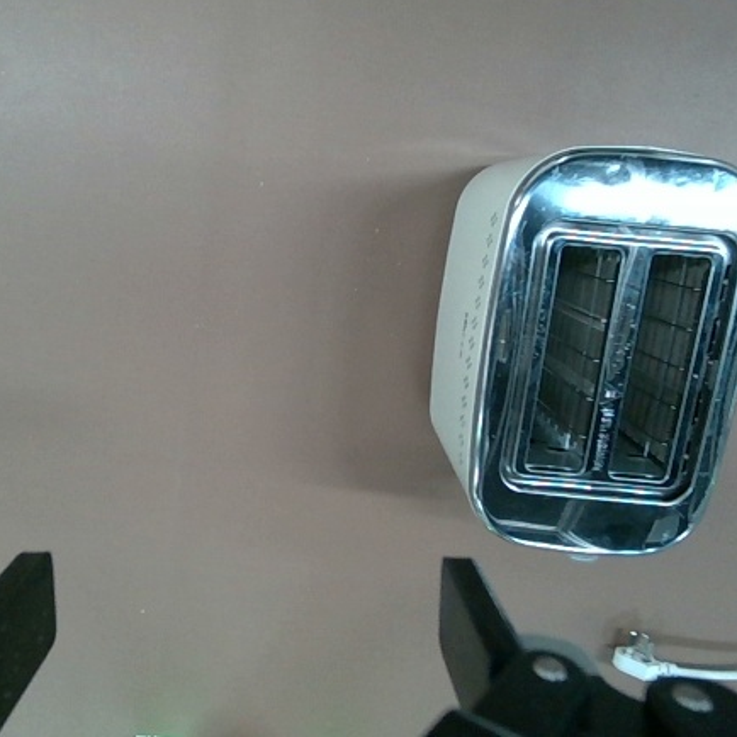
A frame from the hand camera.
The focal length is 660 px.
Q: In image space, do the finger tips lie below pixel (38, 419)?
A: yes
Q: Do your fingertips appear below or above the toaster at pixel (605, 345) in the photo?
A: below
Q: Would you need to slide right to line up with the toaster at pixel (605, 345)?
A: yes
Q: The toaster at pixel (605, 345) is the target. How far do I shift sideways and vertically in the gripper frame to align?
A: right: 7.8 in / up: 1.0 in
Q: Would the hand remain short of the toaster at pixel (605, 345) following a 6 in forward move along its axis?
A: yes
